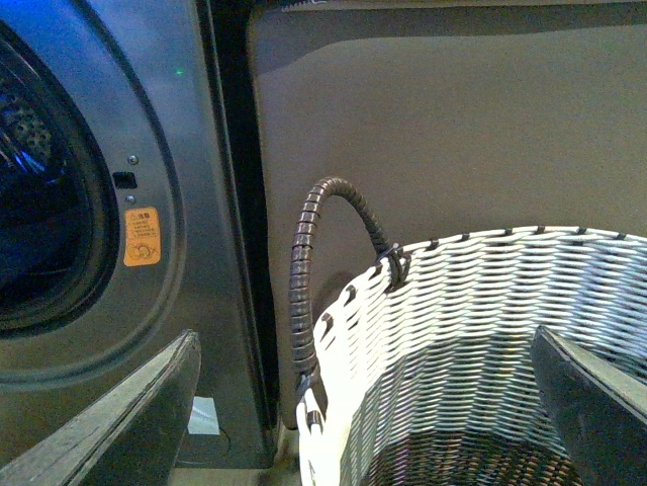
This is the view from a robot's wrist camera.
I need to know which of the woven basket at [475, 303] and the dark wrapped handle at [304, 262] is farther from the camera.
woven basket

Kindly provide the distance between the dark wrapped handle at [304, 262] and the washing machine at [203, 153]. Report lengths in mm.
191

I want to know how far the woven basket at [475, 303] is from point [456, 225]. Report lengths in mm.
78

